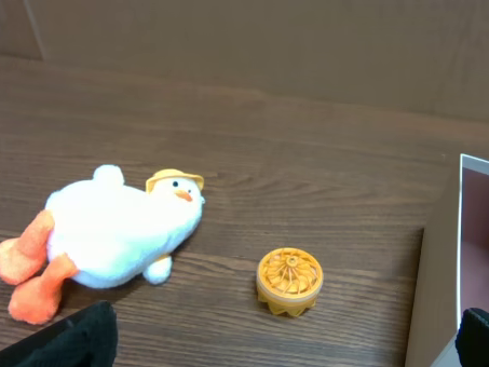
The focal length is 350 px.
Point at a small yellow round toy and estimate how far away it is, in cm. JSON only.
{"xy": [289, 269], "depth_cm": 27.6}
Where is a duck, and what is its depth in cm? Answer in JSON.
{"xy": [107, 231], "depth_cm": 23.5}
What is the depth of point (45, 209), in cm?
23.4
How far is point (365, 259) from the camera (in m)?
0.325
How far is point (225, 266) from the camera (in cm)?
29.9
